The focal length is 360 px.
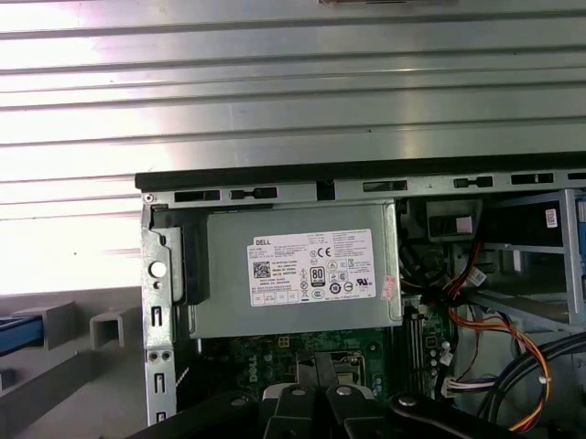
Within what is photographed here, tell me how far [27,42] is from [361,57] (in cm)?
35.7

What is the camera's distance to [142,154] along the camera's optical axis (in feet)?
1.25

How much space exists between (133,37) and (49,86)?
4.03 inches

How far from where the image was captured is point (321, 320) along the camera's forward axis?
0.728 ft

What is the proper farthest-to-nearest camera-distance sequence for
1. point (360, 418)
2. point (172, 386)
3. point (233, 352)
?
point (233, 352), point (172, 386), point (360, 418)

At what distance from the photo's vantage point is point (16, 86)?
1.247 feet

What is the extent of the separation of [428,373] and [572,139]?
29.9 cm

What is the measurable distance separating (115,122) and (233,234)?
248 millimetres

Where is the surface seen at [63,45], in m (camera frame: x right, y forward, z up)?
(-0.245, 0.382, 0.191)

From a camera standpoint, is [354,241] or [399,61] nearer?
[354,241]

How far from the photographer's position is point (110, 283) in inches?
14.79

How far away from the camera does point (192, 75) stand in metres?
0.38

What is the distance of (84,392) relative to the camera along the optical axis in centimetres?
36.5

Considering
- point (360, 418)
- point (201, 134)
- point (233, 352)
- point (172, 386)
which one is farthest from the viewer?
point (201, 134)

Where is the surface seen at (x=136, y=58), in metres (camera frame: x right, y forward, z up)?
(-0.167, 0.383, 0.178)

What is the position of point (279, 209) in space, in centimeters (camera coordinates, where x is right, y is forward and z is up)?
(-0.8, 22.3, 0.9)

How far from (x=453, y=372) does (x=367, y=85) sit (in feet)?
1.01

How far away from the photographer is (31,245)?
1.233ft

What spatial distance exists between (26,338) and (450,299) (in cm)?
37.5

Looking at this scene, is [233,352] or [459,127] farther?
[459,127]

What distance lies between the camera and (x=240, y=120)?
0.38 meters

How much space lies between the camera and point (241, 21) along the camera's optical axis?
38.7cm

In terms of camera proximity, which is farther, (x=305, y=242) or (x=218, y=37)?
(x=218, y=37)
